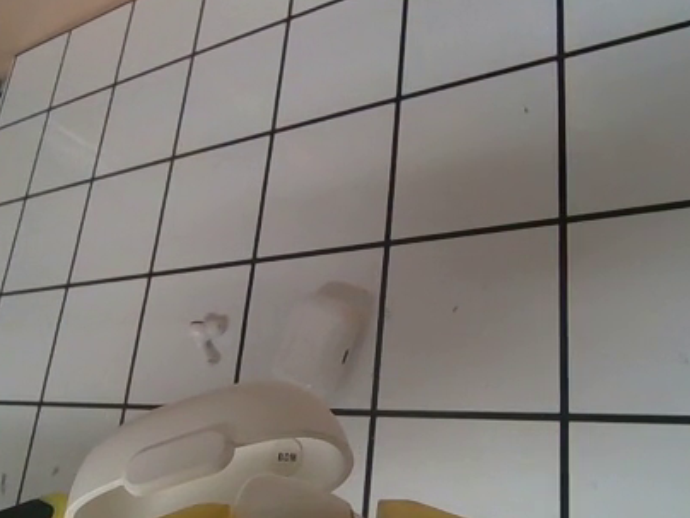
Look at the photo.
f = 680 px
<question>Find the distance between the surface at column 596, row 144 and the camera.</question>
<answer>Approximately 361 mm</answer>
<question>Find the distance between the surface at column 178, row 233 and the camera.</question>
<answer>Approximately 503 mm</answer>
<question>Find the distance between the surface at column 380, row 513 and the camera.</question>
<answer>Approximately 86 mm</answer>
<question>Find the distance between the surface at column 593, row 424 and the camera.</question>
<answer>Approximately 311 mm</answer>
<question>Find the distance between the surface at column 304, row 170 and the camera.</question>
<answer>Approximately 460 mm</answer>
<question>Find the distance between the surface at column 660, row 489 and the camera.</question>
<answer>Approximately 289 mm</answer>
